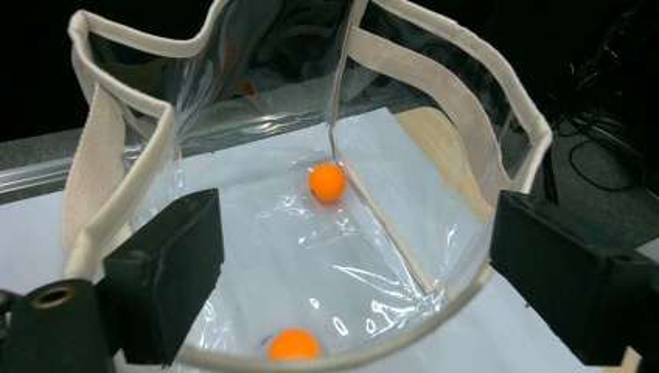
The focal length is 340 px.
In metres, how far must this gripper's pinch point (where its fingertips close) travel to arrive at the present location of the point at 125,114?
0.149

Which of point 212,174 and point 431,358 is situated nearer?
point 431,358

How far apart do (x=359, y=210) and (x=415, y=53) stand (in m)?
0.176

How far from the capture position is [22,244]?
0.310 m

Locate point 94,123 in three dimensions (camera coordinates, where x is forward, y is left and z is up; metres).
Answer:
(0.196, 0.137, 0.036)

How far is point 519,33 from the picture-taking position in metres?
1.245

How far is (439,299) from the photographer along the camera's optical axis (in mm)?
309

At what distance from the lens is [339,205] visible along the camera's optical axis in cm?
37.4

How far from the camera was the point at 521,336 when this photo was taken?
305 mm

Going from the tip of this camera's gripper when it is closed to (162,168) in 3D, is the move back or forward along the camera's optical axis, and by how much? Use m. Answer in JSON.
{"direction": "forward", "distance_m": 0.033}

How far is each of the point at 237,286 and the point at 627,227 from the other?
4.840 ft

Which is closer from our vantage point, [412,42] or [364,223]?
[412,42]

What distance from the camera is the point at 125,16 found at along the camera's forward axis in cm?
89.8

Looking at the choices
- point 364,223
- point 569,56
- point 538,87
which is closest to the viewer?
point 364,223

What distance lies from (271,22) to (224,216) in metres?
0.194

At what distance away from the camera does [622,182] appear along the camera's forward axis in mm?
1342

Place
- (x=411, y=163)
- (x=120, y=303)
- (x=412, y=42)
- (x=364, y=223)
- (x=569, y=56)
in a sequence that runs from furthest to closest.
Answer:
(x=569, y=56) → (x=411, y=163) → (x=364, y=223) → (x=412, y=42) → (x=120, y=303)

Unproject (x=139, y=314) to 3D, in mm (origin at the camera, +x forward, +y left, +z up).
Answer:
(63, 35, -24)

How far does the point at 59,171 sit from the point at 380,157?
1184 mm

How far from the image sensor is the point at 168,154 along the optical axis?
0.499 feet

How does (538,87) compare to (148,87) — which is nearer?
(148,87)

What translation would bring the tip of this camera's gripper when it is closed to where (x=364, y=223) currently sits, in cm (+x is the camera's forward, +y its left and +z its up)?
(25.0, -2.9, -3.3)

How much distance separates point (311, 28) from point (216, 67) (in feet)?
0.269

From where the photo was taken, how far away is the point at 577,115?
1.572 metres

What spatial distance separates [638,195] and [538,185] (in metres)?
0.398

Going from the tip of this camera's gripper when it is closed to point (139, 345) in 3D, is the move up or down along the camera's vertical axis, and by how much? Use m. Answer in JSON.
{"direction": "down", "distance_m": 0.024}

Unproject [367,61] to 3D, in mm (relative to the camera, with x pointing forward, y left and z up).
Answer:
(276, -32, 102)
